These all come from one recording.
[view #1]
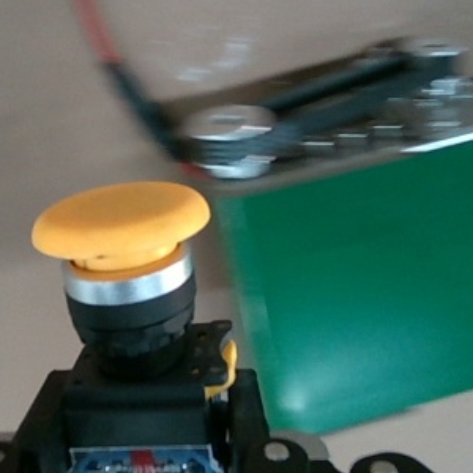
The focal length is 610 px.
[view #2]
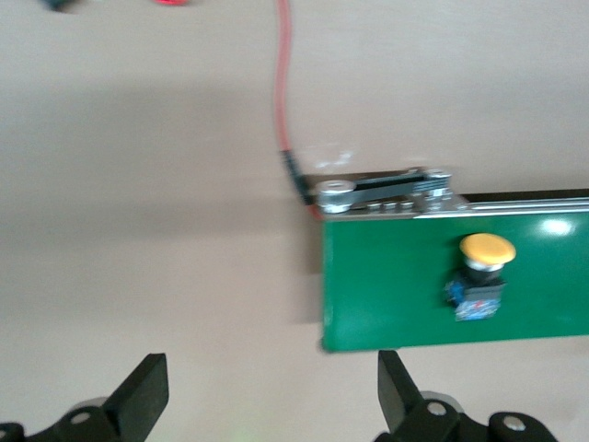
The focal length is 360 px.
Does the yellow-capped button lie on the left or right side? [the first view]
Left
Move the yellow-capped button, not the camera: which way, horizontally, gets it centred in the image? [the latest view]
Left
